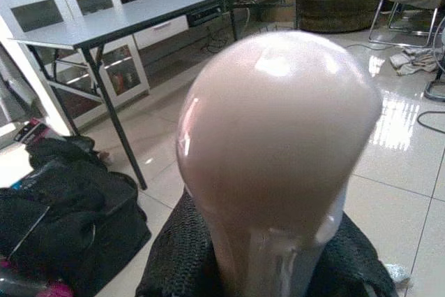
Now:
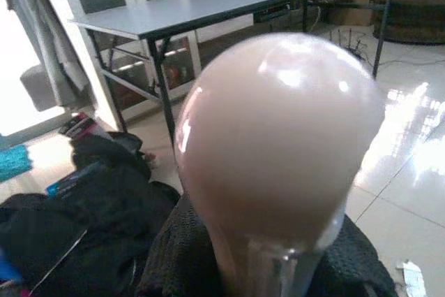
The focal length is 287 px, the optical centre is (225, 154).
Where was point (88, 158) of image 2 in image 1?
[44, 159]
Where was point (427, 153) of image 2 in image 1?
hidden
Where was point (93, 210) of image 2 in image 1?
[53, 194]
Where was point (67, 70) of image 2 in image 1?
[13, 87]
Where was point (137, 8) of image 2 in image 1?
[74, 23]
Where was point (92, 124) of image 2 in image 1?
[45, 129]
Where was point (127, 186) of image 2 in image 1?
[83, 175]
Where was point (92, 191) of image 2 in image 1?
[51, 183]
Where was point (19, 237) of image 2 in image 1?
out of view
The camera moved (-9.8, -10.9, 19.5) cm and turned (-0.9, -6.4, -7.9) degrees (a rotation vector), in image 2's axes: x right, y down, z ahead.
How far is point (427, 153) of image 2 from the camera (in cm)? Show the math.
Match in image 1: hidden, so can't triangulate
Depth ≈ 120.9 cm
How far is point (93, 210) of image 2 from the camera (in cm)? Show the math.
Match in image 1: (53, 194)
Lens distortion: small
With the camera's turn undone = (53, 194) rotated by (0.9, 6.4, 7.9) degrees = (91, 167)
Disparity in y = 167 - 210 = -43 px
Pixels from centre = 167 - 154 = 13 px
Depth = (focal length × move down - pixels from centre × move ahead) / disparity = (287 × (-10.9) - 13 × 19.5) / (-43) = (-3128.3 - 253.5) / (-43) = -3381.8 / (-43) = 78.6 cm
